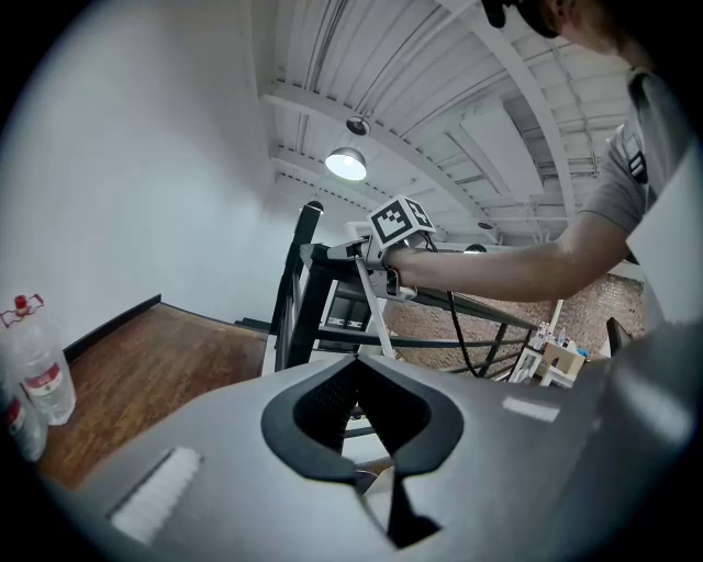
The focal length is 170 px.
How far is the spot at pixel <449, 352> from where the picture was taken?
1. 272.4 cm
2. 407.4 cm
2

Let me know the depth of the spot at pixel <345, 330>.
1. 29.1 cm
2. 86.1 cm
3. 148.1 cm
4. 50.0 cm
4

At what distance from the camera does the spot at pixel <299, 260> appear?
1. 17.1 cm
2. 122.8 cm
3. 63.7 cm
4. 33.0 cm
2

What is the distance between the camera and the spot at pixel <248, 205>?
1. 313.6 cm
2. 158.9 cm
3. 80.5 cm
1

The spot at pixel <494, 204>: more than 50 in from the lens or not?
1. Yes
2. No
1

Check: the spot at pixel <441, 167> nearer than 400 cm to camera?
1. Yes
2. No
1

